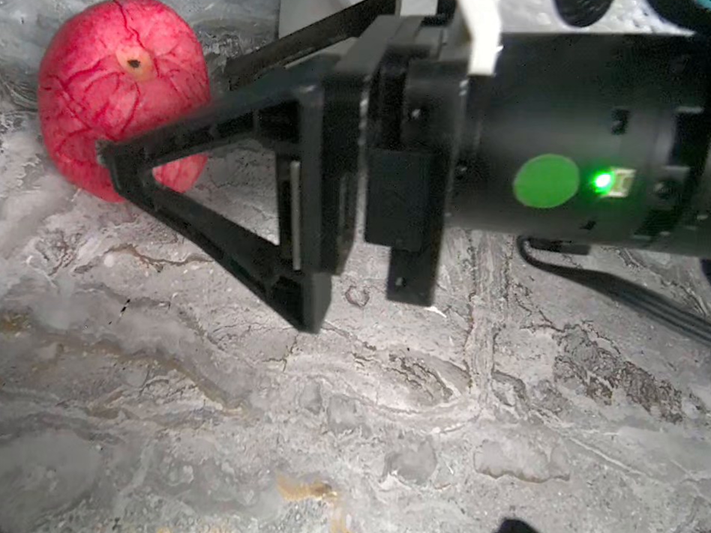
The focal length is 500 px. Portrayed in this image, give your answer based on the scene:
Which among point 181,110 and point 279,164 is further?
point 181,110

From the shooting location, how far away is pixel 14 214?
0.580 ft

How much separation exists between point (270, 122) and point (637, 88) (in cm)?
9.1

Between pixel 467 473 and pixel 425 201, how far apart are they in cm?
18.5

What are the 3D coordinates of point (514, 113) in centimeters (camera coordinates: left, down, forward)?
(-3.8, -3.6, 13.9)

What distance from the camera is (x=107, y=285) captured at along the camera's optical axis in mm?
190

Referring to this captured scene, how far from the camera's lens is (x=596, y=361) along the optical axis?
35.5 centimetres

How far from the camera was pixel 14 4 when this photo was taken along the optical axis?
204mm

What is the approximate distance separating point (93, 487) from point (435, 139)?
157 mm

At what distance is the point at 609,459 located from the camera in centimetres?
33.1

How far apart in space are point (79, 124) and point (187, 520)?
0.14m

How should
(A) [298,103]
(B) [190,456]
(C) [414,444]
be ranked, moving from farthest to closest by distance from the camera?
(C) [414,444], (B) [190,456], (A) [298,103]

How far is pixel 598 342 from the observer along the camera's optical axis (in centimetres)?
36.3

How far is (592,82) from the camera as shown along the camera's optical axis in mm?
140

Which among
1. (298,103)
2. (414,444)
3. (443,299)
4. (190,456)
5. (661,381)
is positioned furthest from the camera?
(661,381)

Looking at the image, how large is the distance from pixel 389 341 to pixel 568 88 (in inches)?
5.97

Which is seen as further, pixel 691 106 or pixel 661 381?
pixel 661 381

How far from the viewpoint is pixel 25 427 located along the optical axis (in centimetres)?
15.8

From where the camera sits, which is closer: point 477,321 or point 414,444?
point 414,444

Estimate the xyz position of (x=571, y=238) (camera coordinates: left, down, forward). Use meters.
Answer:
(-0.058, -0.007, 0.156)

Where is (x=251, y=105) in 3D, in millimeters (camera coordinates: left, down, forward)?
(28, -40, 132)

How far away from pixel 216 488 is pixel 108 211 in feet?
0.38

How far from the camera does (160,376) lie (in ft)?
0.63
